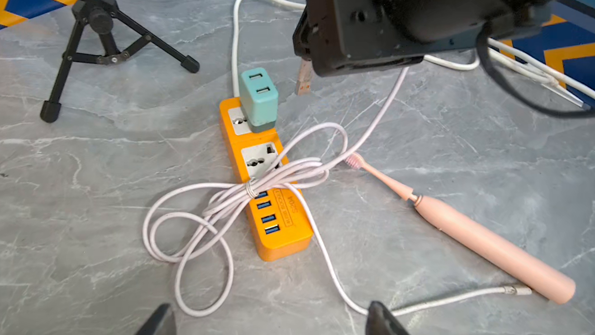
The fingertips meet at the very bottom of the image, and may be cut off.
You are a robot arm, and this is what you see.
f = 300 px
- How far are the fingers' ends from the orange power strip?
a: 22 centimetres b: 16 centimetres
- b
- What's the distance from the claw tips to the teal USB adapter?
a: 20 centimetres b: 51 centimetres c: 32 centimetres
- a
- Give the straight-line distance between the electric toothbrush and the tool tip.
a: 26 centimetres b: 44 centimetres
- a
